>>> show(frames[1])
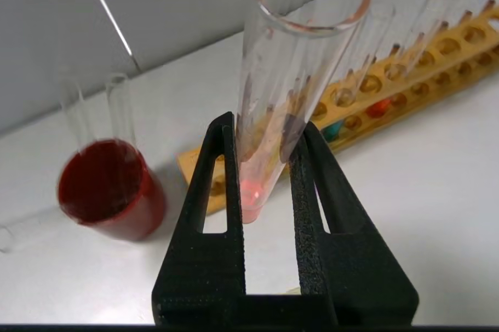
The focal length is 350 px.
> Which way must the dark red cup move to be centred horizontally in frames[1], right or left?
right
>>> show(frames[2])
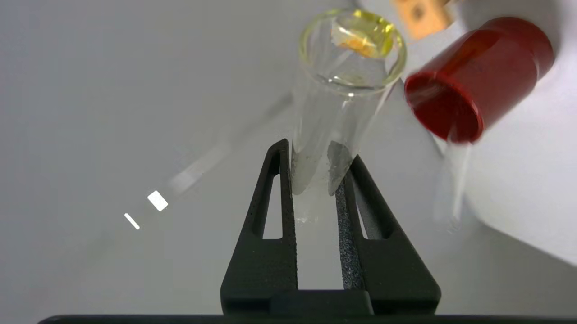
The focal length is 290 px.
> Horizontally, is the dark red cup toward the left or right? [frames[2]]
right
